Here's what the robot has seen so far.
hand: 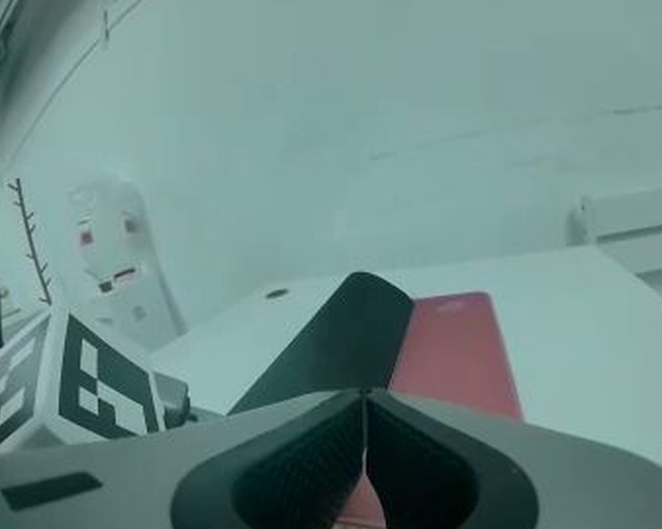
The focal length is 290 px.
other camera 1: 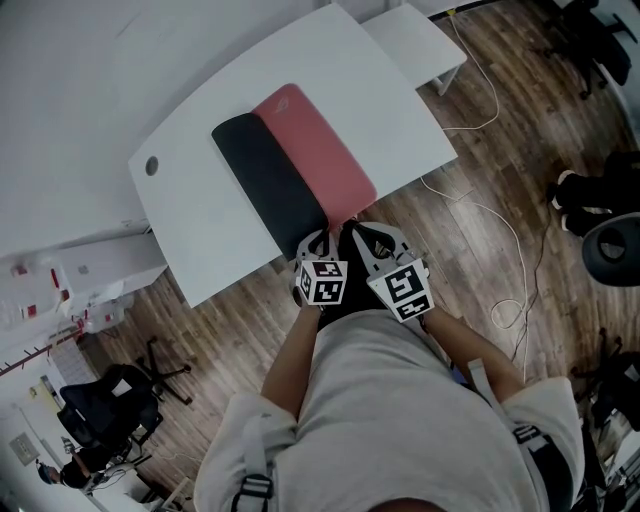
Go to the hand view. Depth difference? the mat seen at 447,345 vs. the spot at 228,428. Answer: About 0.272 metres
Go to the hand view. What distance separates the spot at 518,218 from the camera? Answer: About 0.710 metres
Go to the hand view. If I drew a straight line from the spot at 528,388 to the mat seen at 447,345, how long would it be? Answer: About 0.124 metres
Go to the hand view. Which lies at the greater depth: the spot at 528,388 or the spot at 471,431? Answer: The spot at 528,388
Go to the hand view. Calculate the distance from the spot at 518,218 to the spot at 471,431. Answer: About 0.812 metres
